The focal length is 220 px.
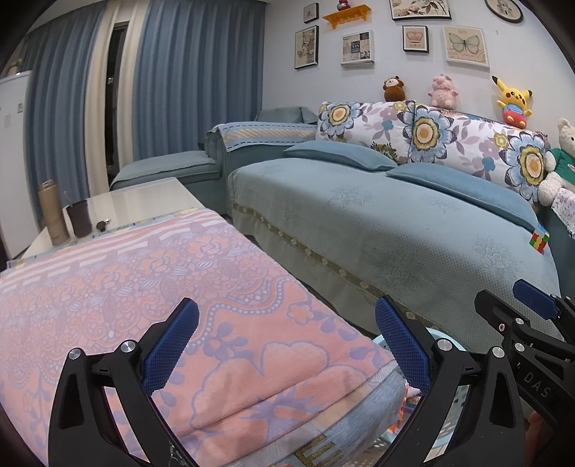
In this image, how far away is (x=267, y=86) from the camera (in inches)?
84.20

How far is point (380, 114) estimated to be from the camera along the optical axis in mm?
985

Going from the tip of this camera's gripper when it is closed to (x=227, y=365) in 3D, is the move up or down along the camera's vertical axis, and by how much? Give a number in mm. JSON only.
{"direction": "down", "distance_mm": 89}

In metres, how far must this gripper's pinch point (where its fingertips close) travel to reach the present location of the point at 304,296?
0.155

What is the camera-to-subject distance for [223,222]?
1.591 feet

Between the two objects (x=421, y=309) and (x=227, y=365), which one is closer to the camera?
(x=227, y=365)

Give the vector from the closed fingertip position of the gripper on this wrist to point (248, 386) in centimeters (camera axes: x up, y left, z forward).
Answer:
(-9.9, 3.5, 3.5)

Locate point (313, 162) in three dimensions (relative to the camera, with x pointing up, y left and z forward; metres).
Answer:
(0.377, -0.132, 1.053)

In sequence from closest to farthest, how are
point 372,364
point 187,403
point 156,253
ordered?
point 187,403 < point 372,364 < point 156,253

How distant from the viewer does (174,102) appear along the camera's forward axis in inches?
68.67

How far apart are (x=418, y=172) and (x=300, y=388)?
34.58 inches

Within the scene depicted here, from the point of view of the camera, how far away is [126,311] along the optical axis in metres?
0.230

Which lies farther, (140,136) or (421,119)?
(140,136)

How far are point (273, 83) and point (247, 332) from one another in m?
2.589

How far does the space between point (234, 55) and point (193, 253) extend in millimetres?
2631

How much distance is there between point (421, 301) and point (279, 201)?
61.5 cm

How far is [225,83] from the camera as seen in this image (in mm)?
1948

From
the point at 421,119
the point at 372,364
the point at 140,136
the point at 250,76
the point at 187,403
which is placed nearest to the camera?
the point at 187,403

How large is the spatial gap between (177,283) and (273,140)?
3.798ft

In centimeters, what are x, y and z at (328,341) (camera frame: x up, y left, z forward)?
(-10.9, -4.4, 21.5)

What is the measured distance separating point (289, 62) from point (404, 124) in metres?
1.587

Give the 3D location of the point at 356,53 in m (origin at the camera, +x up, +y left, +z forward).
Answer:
(1.392, -0.518, 1.171)

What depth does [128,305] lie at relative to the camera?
0.790 feet

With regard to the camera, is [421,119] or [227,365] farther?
[421,119]

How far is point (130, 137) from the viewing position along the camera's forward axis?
1631mm

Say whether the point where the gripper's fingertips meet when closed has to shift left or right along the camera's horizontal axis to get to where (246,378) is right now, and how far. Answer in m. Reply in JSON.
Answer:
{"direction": "left", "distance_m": 0.038}

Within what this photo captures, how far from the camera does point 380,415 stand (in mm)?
143
